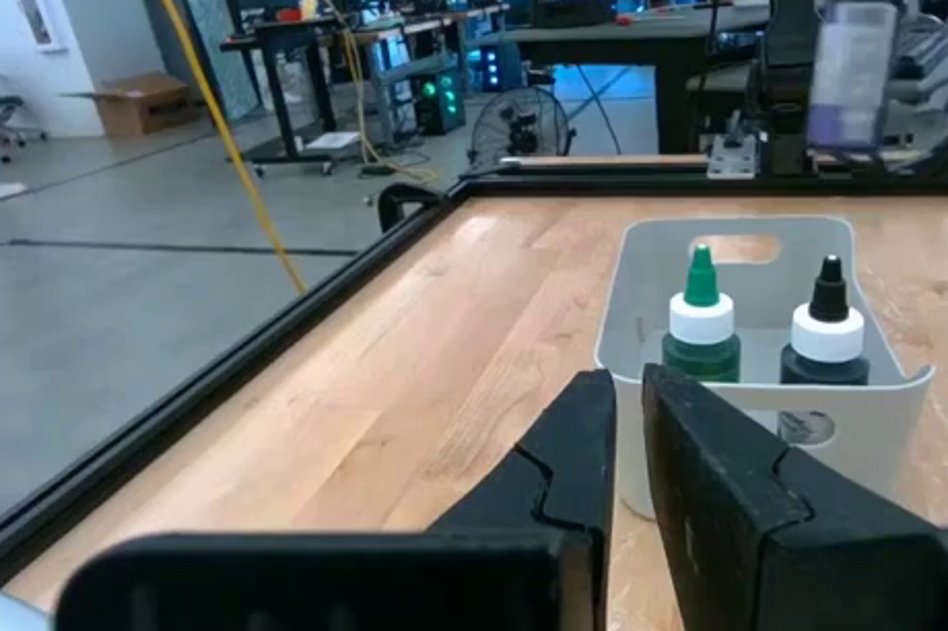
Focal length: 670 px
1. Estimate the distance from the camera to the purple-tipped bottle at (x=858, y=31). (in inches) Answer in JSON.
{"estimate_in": 11.8}
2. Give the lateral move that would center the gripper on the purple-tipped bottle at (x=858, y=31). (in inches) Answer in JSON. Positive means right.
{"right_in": 4.9}
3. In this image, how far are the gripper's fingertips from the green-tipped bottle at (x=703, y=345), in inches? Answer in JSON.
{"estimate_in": 7.3}
